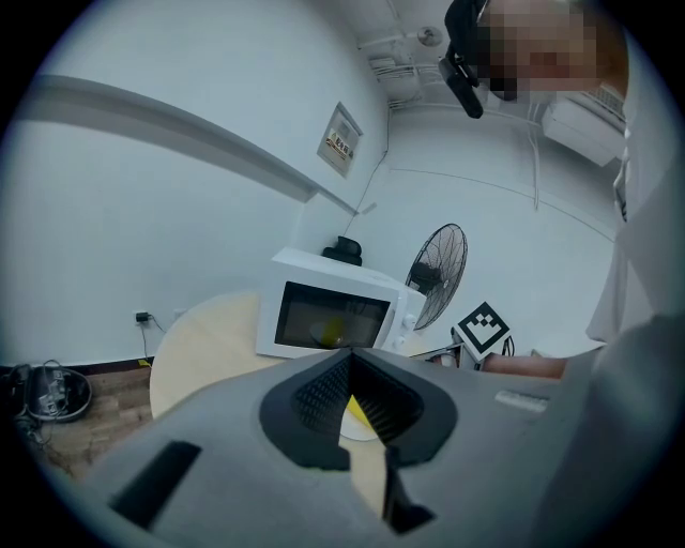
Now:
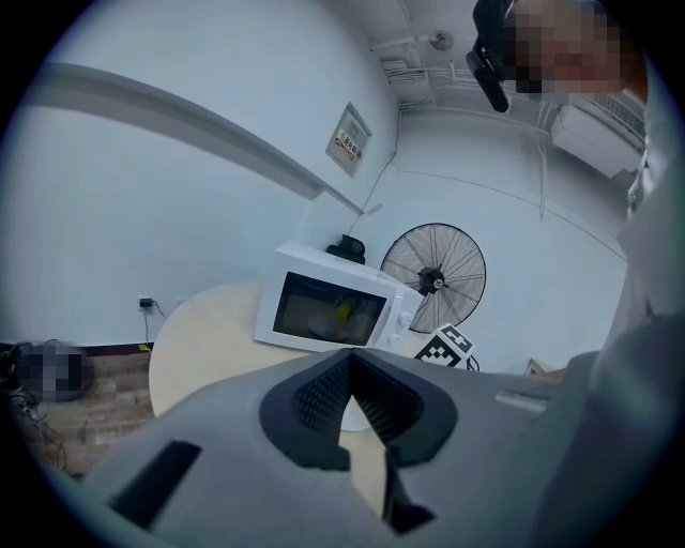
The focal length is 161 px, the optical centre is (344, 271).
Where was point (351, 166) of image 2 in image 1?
[343, 166]
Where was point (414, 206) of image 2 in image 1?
[409, 203]
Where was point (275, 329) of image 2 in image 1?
[277, 341]
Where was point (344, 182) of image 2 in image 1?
[337, 183]
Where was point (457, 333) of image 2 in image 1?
moved
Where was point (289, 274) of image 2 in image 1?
[288, 284]
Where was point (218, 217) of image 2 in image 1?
[211, 225]
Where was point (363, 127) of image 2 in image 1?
[354, 127]
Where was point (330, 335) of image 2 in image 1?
[333, 343]
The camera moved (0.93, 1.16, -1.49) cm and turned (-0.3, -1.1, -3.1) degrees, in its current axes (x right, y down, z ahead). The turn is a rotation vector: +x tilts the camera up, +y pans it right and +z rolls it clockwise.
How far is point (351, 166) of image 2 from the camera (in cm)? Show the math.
Match in image 1: (343, 166)
Lens distortion: too large to triangulate
Depth by eye ~ 135.4 cm
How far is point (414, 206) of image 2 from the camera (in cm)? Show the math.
Match in image 1: (409, 203)
Lens distortion: small
Without the rotation = (409, 203) rotated by (0.3, 1.1, 3.1) degrees = (416, 205)
Disparity in x = 416 - 414 = 2 px, too small to triangulate
Depth by eye ~ 156.9 cm
